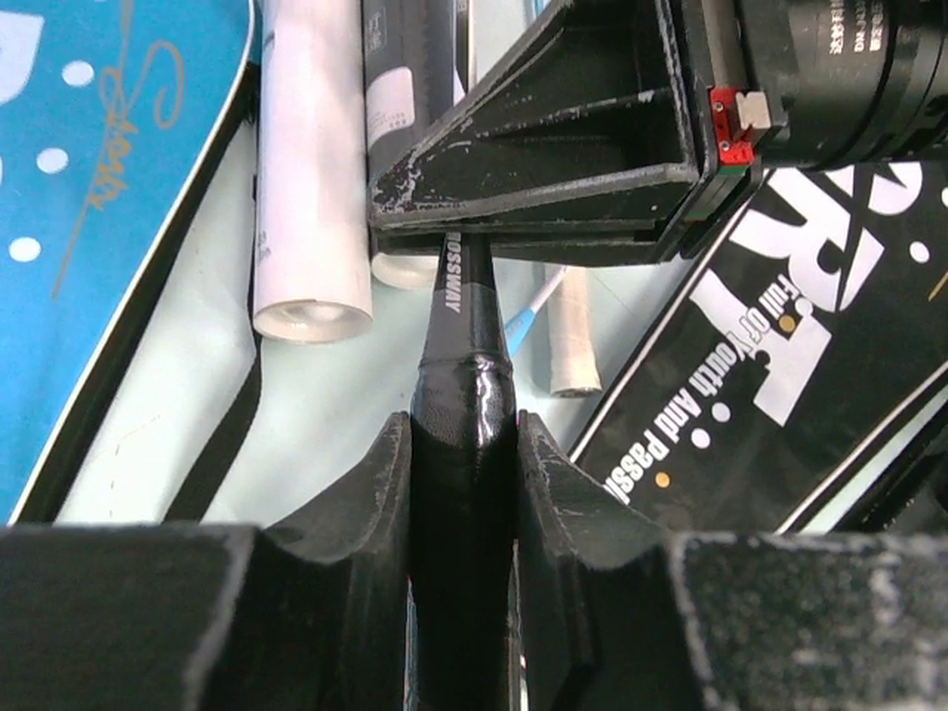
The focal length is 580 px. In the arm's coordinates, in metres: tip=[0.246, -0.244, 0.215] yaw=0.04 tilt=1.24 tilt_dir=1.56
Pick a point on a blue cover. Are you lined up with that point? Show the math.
Blue cover: at (116, 88)
Where the gripper would land if lowered straight down: (471, 428)
Offset right in the picture ~ -0.212 m
Offset up in the picture ~ 0.264 m
Picture right, in the arm's axes = (cos(yaw), sin(yaw)) = (cos(0.04), sin(0.04)) = (0.999, 0.040)
Picture up, in the arm's axes = (-sin(yaw), cos(yaw)) = (-0.040, 0.999)
Move = offset right * picture right + offset up * picture up = -0.212 * (0.999, 0.040) + 0.264 * (-0.040, 0.999) = (-0.222, 0.255) m
Target = tip + move = (0.246, -0.244) + (-0.222, 0.255) = (0.024, 0.011) m
Length of the move = sqrt((-0.222)**2 + 0.255**2) = 0.338 m
Lined up (within 0.02 m)? 0.338 >= 0.02, so no
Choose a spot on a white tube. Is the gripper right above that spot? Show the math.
White tube: at (314, 277)
Where the gripper would land if lowered straight down: (471, 428)
Offset right in the picture ~ -0.066 m
Offset up in the picture ~ 0.111 m
Picture right, in the arm's axes = (cos(yaw), sin(yaw)) = (cos(0.04), sin(0.04)) = (0.999, 0.040)
Picture up, in the arm's axes = (-sin(yaw), cos(yaw)) = (-0.040, 0.999)
Move = offset right * picture right + offset up * picture up = -0.066 * (0.999, 0.040) + 0.111 * (-0.040, 0.999) = (-0.070, 0.108) m
Target = tip + move = (0.246, -0.244) + (-0.070, 0.108) = (0.176, -0.136) m
Length of the move = sqrt((-0.070)**2 + 0.108**2) = 0.129 m
Lined up (within 0.02 m)? 0.129 >= 0.02, so no
